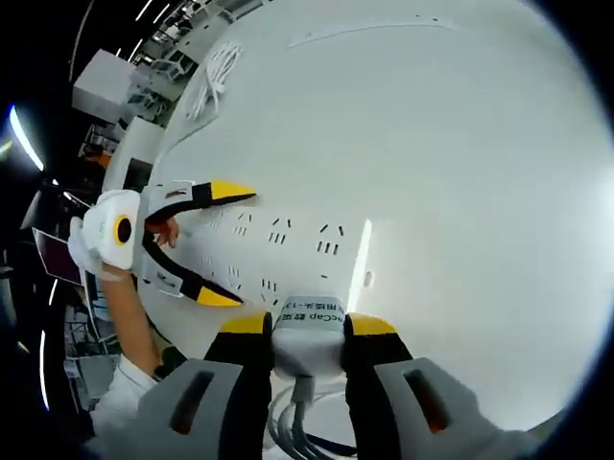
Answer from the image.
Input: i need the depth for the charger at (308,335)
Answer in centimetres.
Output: approx. 8.1 cm
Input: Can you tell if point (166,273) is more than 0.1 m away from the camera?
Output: yes
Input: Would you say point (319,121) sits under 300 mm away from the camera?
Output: yes
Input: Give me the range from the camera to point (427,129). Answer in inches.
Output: approx. 5.8 in
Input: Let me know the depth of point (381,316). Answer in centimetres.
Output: approx. 14.6 cm
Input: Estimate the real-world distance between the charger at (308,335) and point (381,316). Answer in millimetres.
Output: approx. 91 mm
